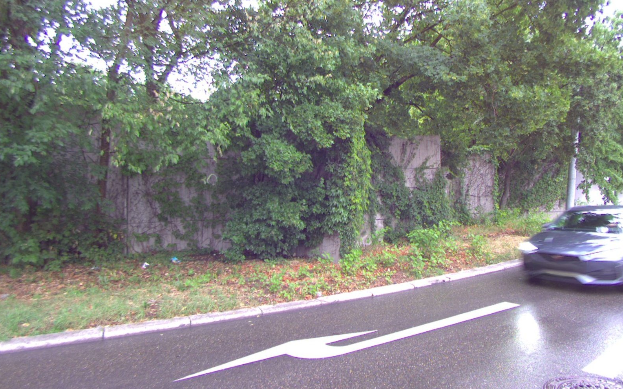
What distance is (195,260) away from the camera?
26.4 ft

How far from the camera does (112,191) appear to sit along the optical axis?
8742mm

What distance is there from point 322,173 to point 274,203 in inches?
69.8

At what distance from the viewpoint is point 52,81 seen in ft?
16.6

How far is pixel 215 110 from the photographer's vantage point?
6.29 metres

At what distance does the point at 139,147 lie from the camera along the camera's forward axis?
314 inches

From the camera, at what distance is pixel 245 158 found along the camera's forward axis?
696cm

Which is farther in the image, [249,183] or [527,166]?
[527,166]

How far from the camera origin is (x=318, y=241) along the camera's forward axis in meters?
8.87

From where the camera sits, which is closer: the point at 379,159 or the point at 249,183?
the point at 249,183

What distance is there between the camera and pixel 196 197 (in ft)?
31.7

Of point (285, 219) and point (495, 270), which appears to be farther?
point (495, 270)

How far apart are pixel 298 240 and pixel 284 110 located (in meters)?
2.83

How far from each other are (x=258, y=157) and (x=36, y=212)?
13.4 ft

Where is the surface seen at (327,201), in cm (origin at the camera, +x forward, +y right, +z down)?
(816, 34, 14)

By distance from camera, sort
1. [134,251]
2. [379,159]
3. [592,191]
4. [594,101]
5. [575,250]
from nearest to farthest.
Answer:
[575,250]
[134,251]
[379,159]
[594,101]
[592,191]

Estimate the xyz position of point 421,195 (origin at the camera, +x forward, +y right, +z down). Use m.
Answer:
(11.35, 3.23, 0.01)

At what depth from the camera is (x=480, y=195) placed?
15.4 metres

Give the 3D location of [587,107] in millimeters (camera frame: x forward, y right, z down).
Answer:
(15142, 10904, -3303)

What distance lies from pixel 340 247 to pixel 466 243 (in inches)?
178

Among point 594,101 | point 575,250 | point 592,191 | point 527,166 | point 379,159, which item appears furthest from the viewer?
point 592,191

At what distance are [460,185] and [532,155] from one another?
12.0ft

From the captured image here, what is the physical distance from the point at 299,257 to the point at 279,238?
0.62 meters
